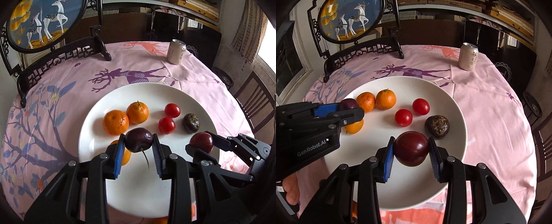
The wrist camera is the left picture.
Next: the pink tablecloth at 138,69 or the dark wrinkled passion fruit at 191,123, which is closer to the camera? the dark wrinkled passion fruit
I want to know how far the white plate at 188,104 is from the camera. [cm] 21.9 cm
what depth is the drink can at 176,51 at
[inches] 12.8 in
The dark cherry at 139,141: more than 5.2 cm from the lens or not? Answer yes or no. yes
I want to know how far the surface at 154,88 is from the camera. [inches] 9.2 in
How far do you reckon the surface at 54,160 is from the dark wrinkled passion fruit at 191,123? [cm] 28.3 cm
